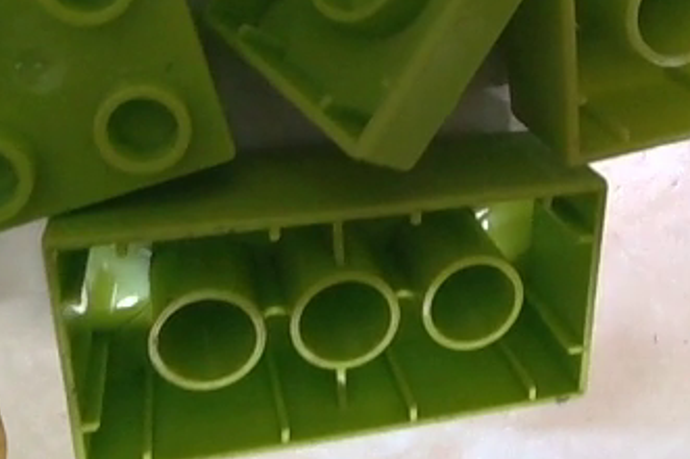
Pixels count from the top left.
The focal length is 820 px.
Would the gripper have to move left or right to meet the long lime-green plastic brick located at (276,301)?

left

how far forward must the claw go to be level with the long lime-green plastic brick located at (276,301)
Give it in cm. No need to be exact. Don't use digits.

one centimetre

